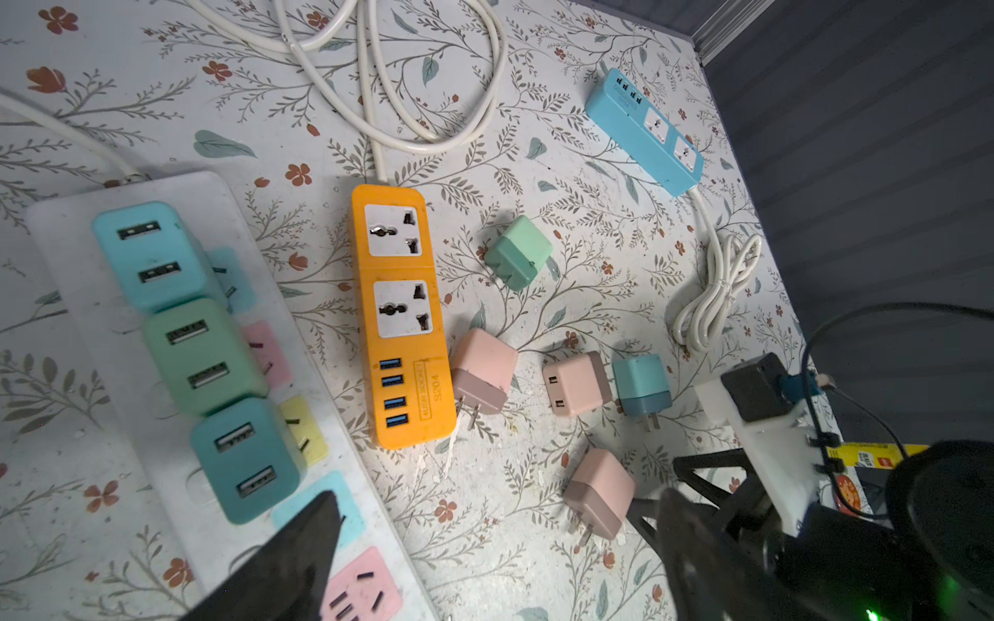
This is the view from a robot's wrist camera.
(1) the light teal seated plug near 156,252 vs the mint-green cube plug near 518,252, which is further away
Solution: the mint-green cube plug
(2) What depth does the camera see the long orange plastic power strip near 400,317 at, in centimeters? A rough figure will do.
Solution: 22 centimeters
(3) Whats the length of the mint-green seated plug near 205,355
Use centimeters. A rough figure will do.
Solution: 4 centimeters
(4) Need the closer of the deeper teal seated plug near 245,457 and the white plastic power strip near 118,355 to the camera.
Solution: the deeper teal seated plug
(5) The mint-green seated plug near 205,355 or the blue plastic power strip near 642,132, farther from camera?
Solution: the blue plastic power strip
